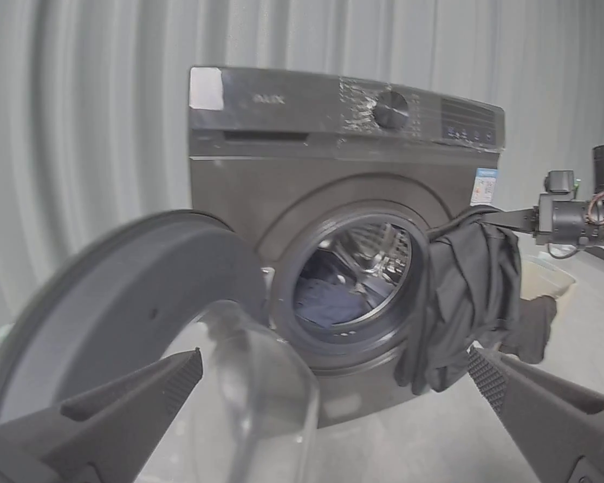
What depth would a depth sensor at the camera report for pixel (338, 260)? A rough figure will do. Don't use digits.
eighty-seven centimetres
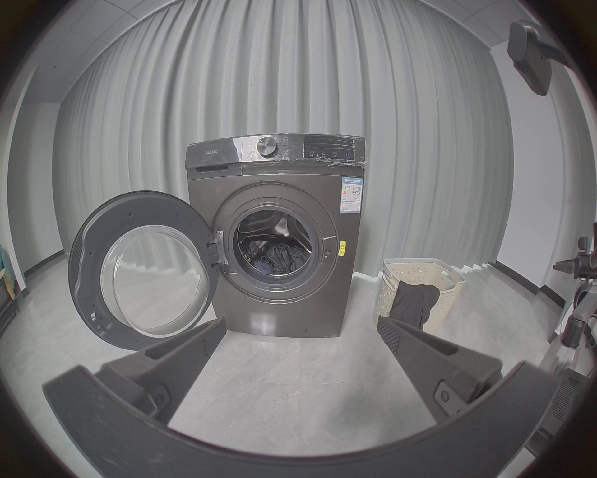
What depth would a depth sensor at the camera report for pixel (347, 151)? A rough figure will do. Don't use digits.
forty-three centimetres
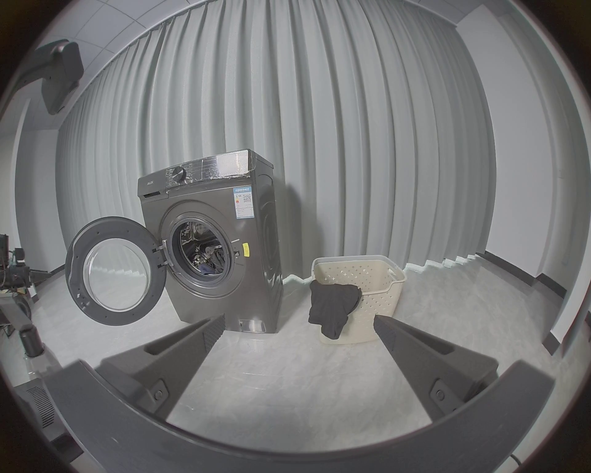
What depth would a depth sensor at the camera report for pixel (223, 210)? A rough figure will do. Don't use digits.
fifty-five centimetres
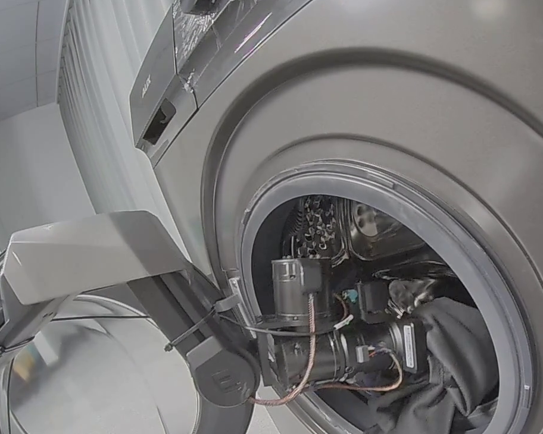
What depth would a depth sensor at the camera report for pixel (436, 426)? A rough figure will do. Don't use digits.
twenty-three centimetres
